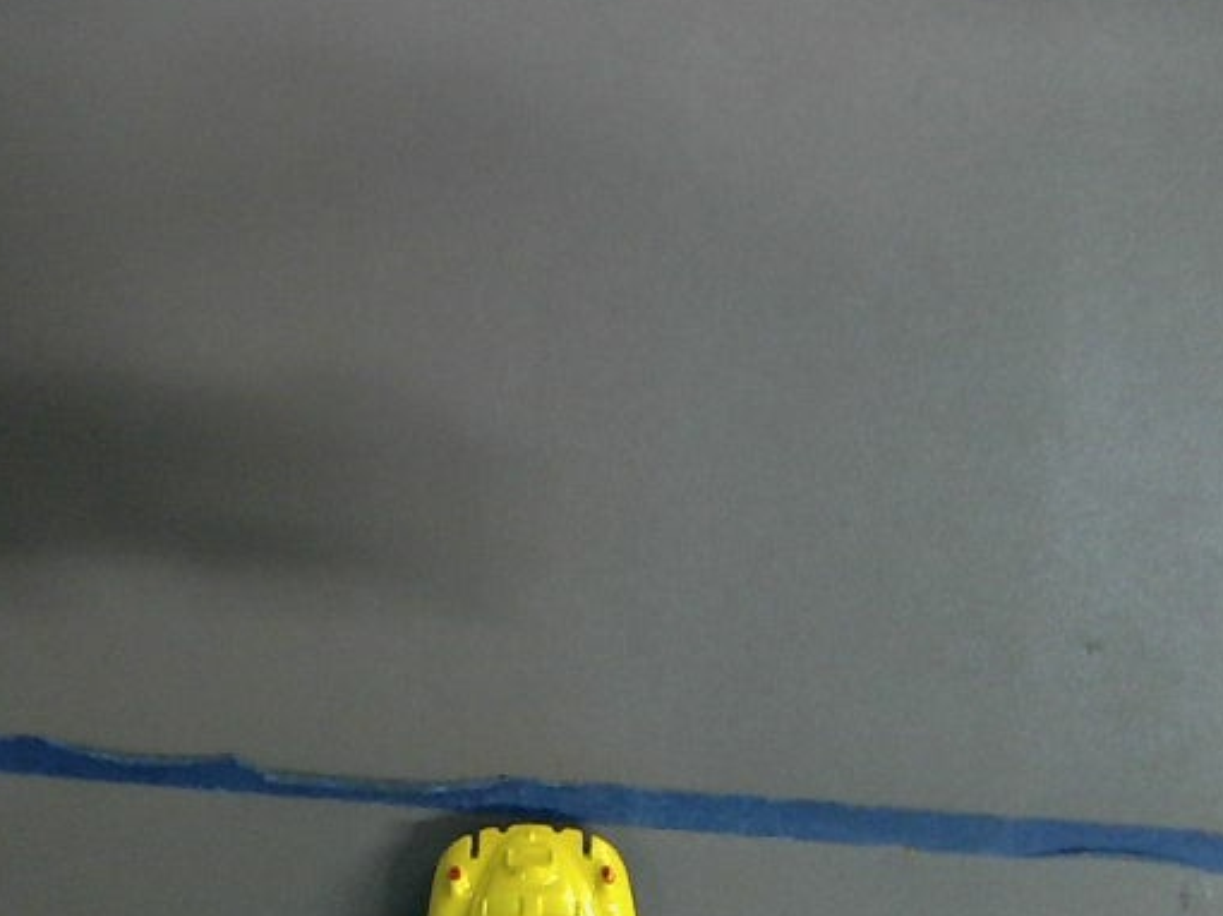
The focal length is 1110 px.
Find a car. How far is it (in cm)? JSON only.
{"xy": [526, 890], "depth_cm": 23.6}
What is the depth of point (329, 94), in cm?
24.5
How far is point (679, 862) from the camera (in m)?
0.256
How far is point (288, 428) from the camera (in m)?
0.253
